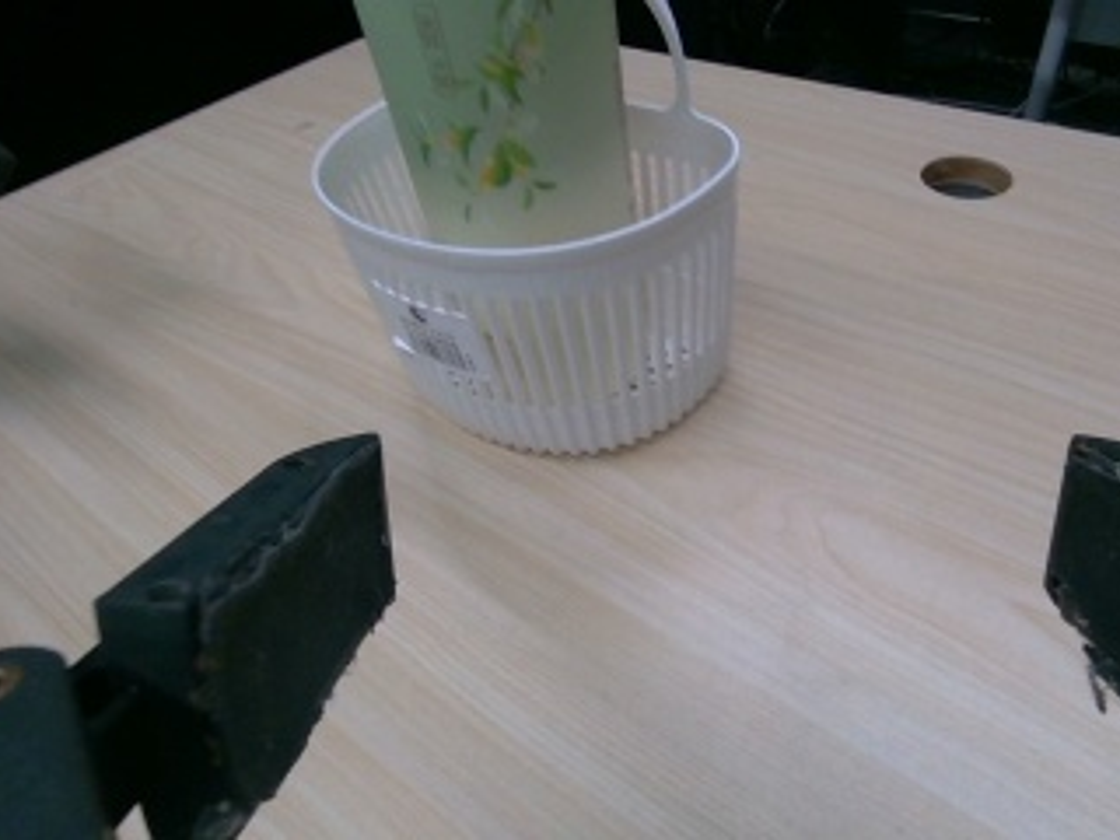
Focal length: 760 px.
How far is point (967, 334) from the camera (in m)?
0.338
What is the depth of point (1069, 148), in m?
0.448
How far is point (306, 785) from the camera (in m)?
0.222
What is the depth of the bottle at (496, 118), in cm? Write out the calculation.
Actual size: about 7.2 cm
Edge pixels: (398, 127), (624, 107)
Size in pixels = sqrt((624 - 398)^2 + (127 - 107)^2) = 227 px
Distance from the camera = focal length * actual size / size in pixels = 760 * 7.2 / 227 = 24.1 cm
